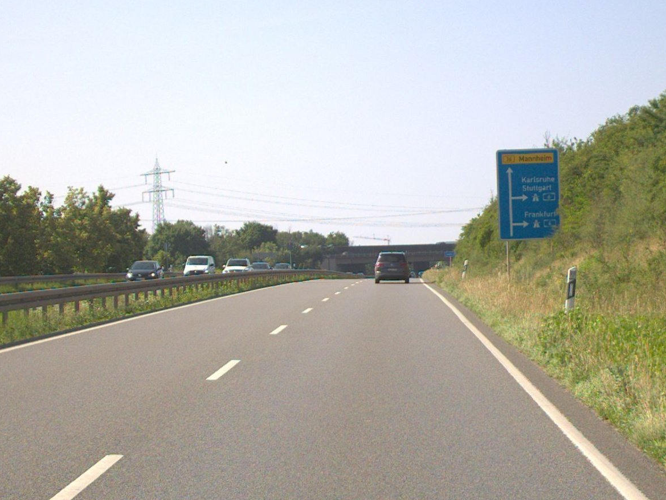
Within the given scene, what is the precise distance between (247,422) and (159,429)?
103 centimetres

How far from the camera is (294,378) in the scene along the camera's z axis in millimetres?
22118

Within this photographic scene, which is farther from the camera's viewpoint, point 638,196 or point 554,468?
point 638,196

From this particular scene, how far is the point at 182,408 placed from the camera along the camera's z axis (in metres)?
18.1

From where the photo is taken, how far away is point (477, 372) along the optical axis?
23.6m

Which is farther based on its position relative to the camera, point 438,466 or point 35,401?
point 35,401

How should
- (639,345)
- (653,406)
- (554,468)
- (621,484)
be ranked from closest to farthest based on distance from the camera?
(621,484) → (554,468) → (653,406) → (639,345)

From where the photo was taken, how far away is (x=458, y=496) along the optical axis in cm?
1192

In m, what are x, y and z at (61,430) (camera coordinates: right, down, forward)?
(-2.22, 1.47, 16.02)

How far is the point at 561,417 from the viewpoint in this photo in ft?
57.2

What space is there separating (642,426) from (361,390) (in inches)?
194

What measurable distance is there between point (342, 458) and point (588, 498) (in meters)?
2.51

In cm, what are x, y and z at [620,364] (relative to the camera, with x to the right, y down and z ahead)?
(296, 117, 2003)

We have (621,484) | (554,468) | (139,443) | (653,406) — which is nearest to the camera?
(621,484)

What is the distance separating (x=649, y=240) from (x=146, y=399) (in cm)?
3591

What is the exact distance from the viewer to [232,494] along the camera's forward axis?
39.3ft

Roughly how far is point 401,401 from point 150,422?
3.25 m

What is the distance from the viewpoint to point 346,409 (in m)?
18.3

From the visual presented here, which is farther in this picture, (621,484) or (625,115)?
(625,115)

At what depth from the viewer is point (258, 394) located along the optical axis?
1981 cm

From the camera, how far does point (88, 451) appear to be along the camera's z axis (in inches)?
566

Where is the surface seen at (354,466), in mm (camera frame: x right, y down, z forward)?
(149, 1498, 13621)

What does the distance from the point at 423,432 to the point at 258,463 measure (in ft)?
8.40
